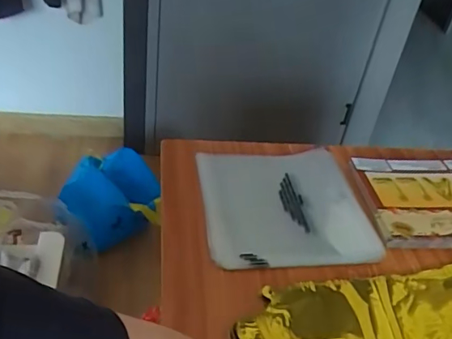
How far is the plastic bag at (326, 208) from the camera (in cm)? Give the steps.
Opposite edges: (208, 245), (379, 236)
Real span ≈ 22.8 cm
Apparent span = √((379 - 208)² + (245 - 236)²) = 171 px
Focal length ≈ 480 px
Distance from the camera = focal length × real span / apparent span = 480 × 22.8 / 171 = 64.0 cm
